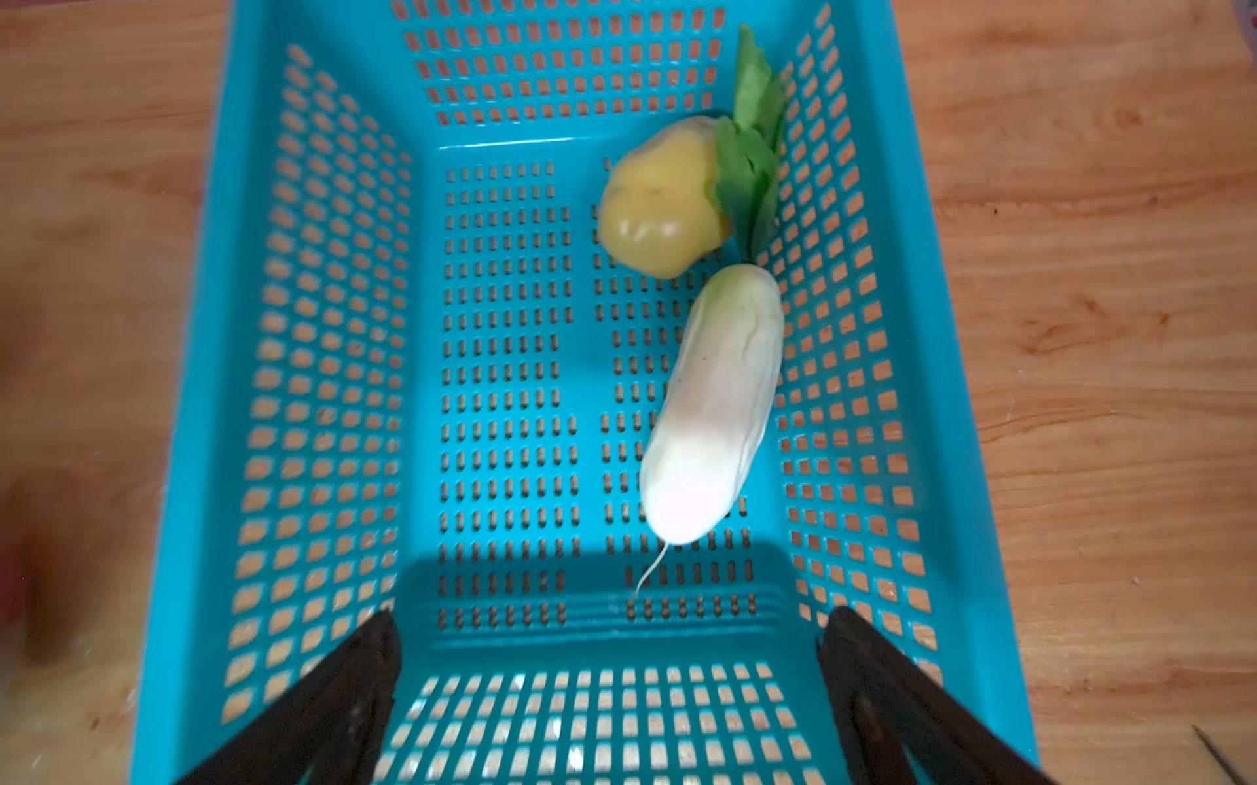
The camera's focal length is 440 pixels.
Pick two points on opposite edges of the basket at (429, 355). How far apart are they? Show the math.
Actual span ≈ 26.2 cm
Edge pixels: (182, 392), (966, 392)
Span in the image = 966 - 182 = 784 px
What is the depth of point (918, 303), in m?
0.15
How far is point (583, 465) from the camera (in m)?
0.24
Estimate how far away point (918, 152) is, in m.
0.16
